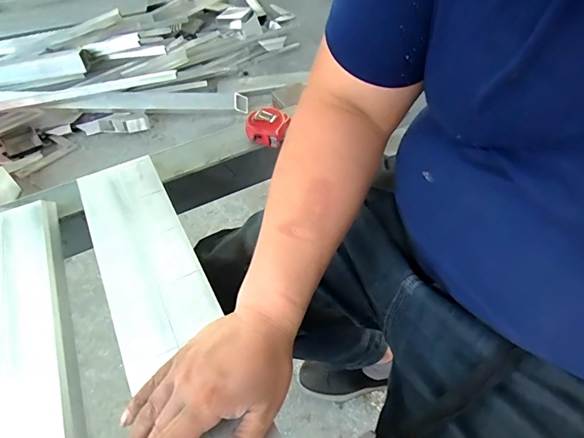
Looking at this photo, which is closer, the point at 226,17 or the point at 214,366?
the point at 214,366

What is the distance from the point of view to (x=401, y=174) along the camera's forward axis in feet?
1.293

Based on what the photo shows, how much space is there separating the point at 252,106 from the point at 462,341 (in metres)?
1.317

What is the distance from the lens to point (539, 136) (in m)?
0.232

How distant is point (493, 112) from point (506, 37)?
4.6 cm

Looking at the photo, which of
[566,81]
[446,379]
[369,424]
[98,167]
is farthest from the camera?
[98,167]

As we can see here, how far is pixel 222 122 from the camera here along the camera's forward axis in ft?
4.779

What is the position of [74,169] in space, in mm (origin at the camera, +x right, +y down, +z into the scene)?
(-749, -170, 1366)

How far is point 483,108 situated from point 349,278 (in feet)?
0.916

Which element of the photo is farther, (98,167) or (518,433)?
(98,167)

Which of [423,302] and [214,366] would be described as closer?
[214,366]

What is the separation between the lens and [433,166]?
340mm

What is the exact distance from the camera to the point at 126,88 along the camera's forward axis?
1.429 metres

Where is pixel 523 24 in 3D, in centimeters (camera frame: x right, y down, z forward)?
(12.0, -10.1, 20.6)

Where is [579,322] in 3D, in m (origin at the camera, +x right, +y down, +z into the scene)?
(0.191, 0.069, 0.264)

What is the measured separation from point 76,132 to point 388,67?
1.439 meters

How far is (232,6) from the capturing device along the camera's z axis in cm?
210.7

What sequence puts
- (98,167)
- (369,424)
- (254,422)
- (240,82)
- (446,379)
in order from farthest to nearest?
(240,82) > (98,167) > (369,424) > (446,379) > (254,422)

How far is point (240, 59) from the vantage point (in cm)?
175.1

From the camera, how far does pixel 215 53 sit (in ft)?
5.754

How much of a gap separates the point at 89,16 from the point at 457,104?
189.8cm

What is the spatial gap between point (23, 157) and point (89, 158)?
195 millimetres

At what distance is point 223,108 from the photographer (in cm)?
148.1
